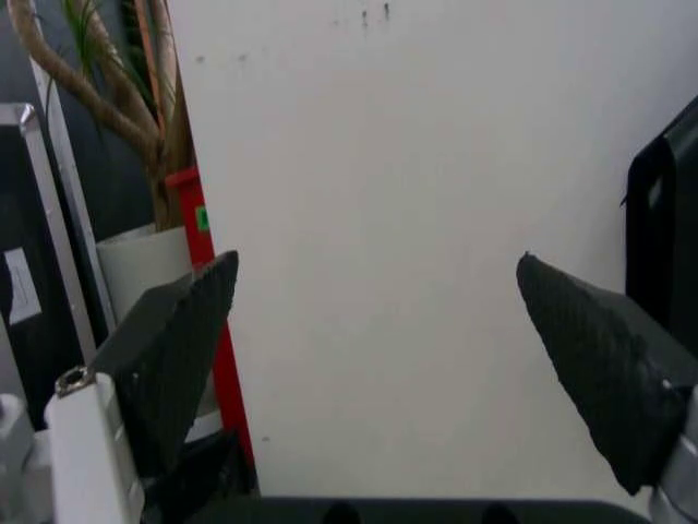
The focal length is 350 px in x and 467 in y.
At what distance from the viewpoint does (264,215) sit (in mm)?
581

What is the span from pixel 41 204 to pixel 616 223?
104.4cm

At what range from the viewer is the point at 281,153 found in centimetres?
55.6

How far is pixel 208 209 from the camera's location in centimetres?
60.1

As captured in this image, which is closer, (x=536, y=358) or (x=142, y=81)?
(x=536, y=358)

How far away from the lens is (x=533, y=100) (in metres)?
0.462

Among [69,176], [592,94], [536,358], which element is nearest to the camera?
[592,94]

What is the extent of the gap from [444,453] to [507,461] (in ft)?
0.318

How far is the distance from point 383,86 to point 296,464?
0.515m

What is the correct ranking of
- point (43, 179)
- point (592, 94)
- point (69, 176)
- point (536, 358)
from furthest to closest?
1. point (69, 176)
2. point (43, 179)
3. point (536, 358)
4. point (592, 94)

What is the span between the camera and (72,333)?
788 millimetres

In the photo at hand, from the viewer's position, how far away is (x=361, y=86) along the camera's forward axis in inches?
20.08

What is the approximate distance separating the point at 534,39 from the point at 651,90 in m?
0.144

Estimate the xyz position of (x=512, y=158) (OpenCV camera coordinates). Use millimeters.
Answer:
(225, -107, 481)

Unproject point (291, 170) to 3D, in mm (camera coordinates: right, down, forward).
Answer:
(-86, -109, 557)

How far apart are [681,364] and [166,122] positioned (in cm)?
115.0

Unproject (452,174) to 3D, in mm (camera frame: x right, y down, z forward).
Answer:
(149, -95, 502)

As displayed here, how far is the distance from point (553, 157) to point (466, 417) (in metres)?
0.315

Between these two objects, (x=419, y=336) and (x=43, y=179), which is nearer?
(x=419, y=336)

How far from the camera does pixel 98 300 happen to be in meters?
1.038

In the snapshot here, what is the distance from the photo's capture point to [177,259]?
2.843ft

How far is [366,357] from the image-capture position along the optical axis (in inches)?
23.00

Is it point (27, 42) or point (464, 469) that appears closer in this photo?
point (464, 469)
